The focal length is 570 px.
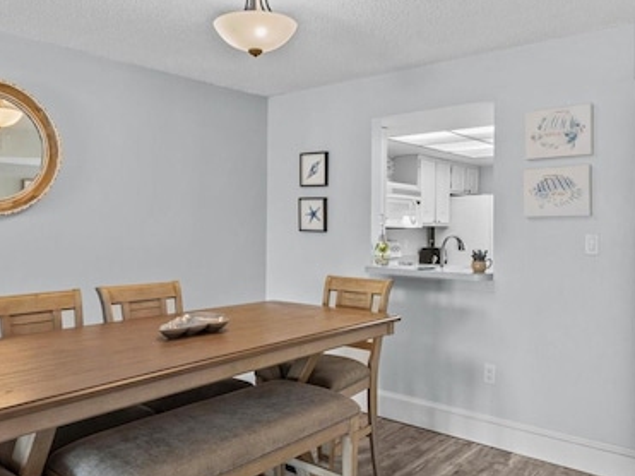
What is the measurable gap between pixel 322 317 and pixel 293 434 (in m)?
0.78

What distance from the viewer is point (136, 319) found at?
2795 mm

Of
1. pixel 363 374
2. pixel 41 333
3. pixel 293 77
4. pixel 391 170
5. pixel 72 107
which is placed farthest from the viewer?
pixel 391 170

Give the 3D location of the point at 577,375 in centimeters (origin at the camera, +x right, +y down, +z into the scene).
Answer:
(143, 76, 316)

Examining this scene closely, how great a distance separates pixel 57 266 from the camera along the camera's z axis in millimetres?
3430

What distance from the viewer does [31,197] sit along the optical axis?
3.27 meters

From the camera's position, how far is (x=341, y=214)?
14.0 feet

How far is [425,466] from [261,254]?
7.12ft

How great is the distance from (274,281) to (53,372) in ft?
9.79

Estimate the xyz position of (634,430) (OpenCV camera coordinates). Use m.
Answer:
(1.63, 0.99, 2.97)

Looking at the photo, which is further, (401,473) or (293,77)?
(293,77)

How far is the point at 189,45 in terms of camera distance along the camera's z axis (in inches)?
132

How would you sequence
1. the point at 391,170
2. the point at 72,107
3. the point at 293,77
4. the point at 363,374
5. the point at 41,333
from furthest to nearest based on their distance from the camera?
the point at 391,170 → the point at 293,77 → the point at 72,107 → the point at 363,374 → the point at 41,333

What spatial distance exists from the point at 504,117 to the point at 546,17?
0.66 metres

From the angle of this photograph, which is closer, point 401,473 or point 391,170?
point 401,473

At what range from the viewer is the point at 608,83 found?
3013 mm

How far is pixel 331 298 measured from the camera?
3.35 metres

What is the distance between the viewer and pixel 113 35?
319cm

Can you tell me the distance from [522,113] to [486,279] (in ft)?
3.31

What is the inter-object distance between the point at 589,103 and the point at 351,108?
165cm

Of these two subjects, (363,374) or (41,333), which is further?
(363,374)

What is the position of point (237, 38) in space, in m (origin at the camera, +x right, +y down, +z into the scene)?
(-0.33, -0.82, 2.31)

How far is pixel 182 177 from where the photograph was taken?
409 cm
